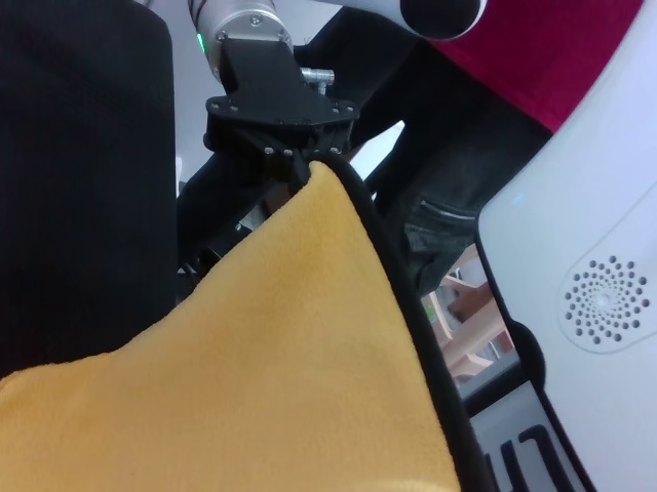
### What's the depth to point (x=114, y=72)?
That's 67.7 centimeters.

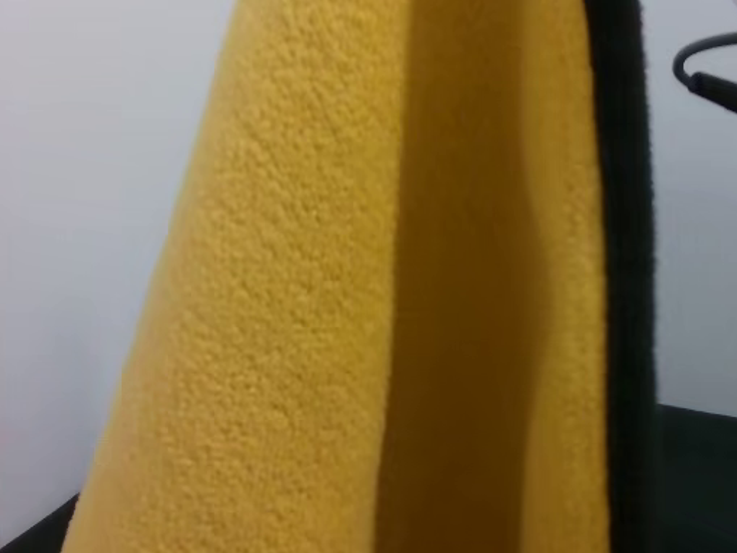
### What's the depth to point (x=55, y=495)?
That's 59.2 centimeters.

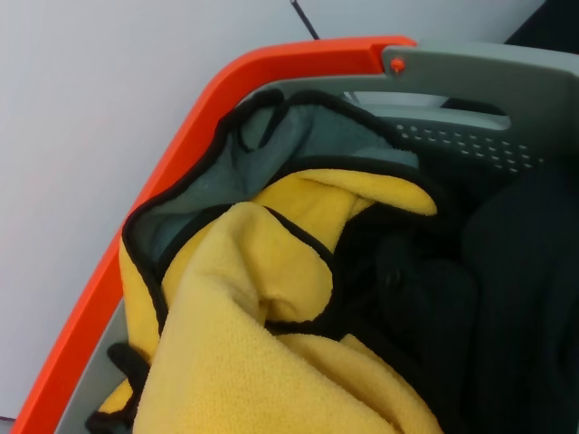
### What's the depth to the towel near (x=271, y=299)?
That's 31.9 centimeters.

